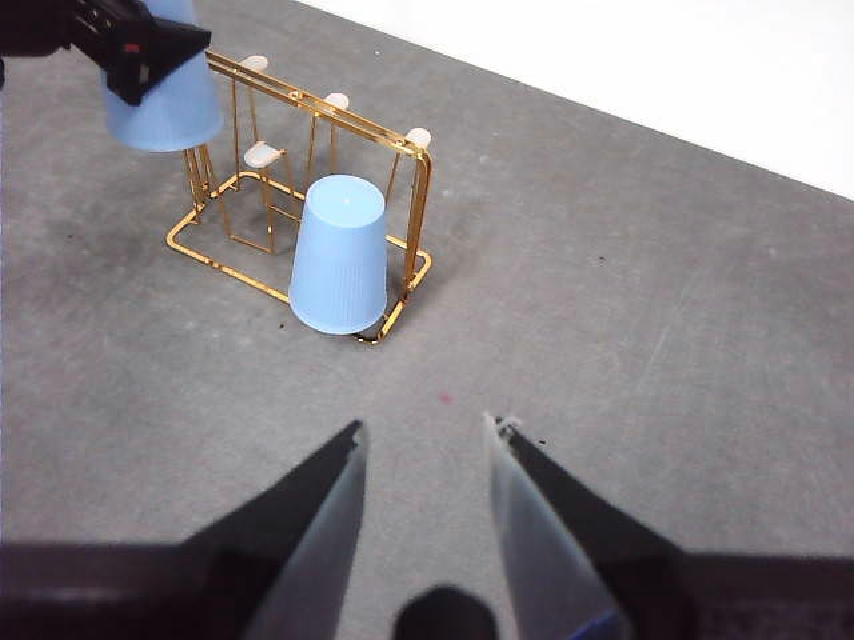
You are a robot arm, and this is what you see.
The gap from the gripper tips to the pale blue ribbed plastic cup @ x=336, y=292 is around 33.6 cm.
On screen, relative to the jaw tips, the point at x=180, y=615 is lower.
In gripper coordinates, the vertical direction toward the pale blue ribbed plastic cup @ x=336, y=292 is down.
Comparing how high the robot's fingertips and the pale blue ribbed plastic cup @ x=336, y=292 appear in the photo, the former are lower.
